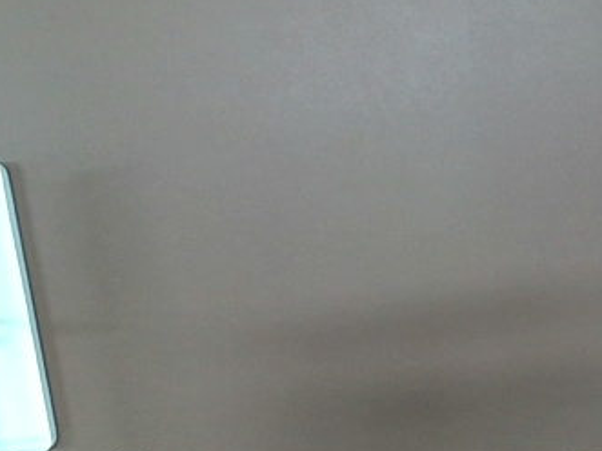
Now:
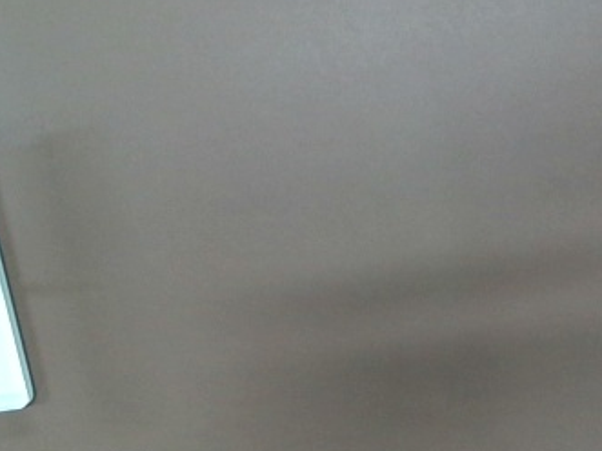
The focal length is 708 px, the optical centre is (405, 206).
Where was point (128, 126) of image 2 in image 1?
[167, 165]
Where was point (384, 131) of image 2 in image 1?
[428, 176]
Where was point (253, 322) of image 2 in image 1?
[287, 368]
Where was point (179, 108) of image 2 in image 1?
[220, 147]
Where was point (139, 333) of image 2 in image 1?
[169, 376]
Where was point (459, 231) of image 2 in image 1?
[501, 279]
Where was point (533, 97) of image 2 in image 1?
[580, 144]
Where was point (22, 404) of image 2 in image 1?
[45, 447]
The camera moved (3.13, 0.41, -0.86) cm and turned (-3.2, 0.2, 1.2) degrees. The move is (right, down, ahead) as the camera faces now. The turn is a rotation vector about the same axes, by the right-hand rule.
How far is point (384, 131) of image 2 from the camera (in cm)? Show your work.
Same point in image 1: (428, 176)
Lens distortion: small
Corrected for the turn = (428, 176) rotated by (3.2, -0.2, -1.2) degrees = (425, 136)
Parallax in x = 425 − 384 = 41 px
Pixels from centre = 425 − 405 = 20 px
Depth = (focal length × move right − pixels from centre × move ahead) / parallax = (708 × 3.13 − 20 × (-0.86)) / 41 = (2216.04 − (-17.2)) / 41 = 2233.24 / 41 = 54.5 cm
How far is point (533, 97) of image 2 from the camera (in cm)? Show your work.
Same point in image 1: (580, 144)
Lens distortion: small
Corrected for the turn = (580, 144) rotated by (3.2, -0.2, -1.2) degrees = (577, 100)
Parallax in x = 577 − 533 = 44 px
Pixels from centre = 577 − 405 = 172 px
Depth = (focal length × move right − pixels from centre × move ahead) / parallax = (708 × 3.13 − 172 × (-0.86)) / 44 = (2216.04 − (-147.92)) / 44 = 2363.96 / 44 = 53.7 cm
